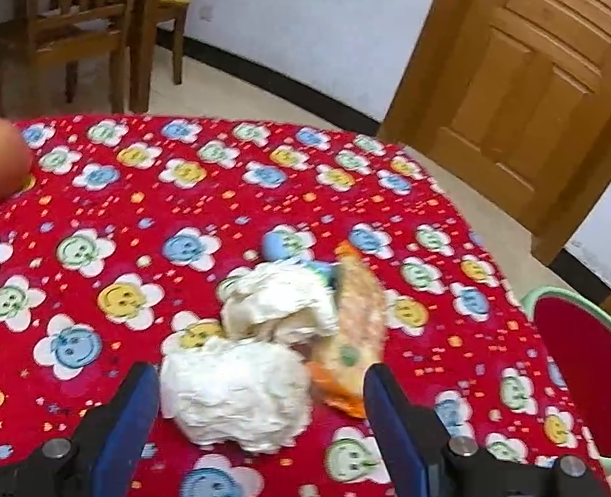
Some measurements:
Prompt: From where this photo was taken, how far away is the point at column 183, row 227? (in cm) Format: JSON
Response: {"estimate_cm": 27.2}

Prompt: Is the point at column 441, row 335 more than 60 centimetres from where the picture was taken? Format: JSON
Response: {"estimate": false}

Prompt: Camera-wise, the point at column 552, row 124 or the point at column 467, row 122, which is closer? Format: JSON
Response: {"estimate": "point at column 552, row 124"}

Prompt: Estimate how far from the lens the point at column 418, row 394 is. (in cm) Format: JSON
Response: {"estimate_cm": 22.7}

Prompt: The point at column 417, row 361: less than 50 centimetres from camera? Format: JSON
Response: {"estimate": true}

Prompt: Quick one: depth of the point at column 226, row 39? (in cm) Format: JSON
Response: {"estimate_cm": 187.0}

